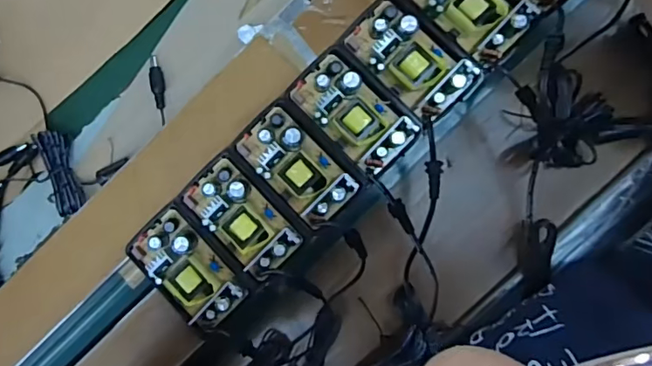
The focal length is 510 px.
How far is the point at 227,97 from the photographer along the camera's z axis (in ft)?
1.102

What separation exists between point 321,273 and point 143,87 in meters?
0.195

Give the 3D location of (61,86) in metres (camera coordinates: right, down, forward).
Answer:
(-0.214, -0.077, 0.387)

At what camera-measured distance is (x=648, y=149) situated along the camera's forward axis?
0.381 meters

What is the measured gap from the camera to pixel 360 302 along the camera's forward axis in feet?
1.270

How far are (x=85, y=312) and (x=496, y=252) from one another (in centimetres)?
29.4

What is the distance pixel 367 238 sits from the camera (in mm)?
391

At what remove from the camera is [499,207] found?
1.291ft

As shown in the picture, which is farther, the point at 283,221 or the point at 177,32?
the point at 177,32

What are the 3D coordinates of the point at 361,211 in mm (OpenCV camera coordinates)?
(25, 21, 390)

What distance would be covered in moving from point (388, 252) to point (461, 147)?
93 millimetres

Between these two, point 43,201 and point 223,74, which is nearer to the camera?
point 223,74

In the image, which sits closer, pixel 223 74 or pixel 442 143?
pixel 223 74

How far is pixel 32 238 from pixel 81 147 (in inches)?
3.31

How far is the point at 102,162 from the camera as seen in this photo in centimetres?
37.4

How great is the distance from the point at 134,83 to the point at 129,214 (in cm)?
10.9

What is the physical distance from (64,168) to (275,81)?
0.178 meters

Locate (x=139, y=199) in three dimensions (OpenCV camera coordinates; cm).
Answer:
(-12.6, 1.1, 33.3)

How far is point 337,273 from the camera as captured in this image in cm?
39.3

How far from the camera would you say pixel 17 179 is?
391 millimetres

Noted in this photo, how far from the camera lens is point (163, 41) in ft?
1.239
